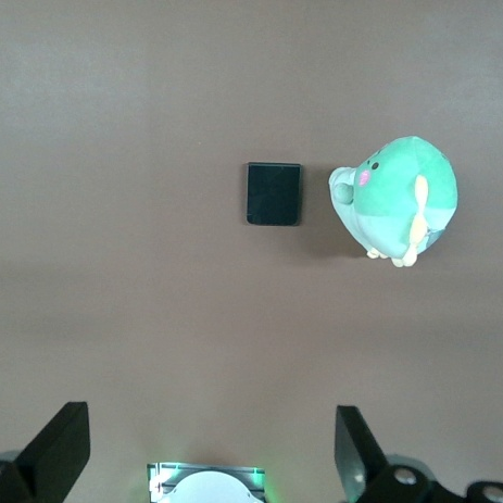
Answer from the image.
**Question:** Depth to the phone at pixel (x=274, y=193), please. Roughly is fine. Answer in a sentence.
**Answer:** The distance between the camera and the phone at pixel (x=274, y=193) comes out to 581 millimetres.

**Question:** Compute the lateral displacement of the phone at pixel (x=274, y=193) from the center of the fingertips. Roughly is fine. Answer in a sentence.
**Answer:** I need to move sideways to line up with the phone at pixel (x=274, y=193), and the move is 57 millimetres right.

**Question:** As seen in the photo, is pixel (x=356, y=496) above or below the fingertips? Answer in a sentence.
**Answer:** In the photo, pixel (x=356, y=496) is below the fingertips.

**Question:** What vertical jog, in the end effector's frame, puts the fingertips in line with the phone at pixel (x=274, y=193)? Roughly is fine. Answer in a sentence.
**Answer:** In the wrist view, the vertical jog that puts the tool tip in line with the phone at pixel (x=274, y=193) is 105 millimetres up.

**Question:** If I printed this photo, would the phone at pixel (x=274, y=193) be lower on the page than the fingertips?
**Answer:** No.

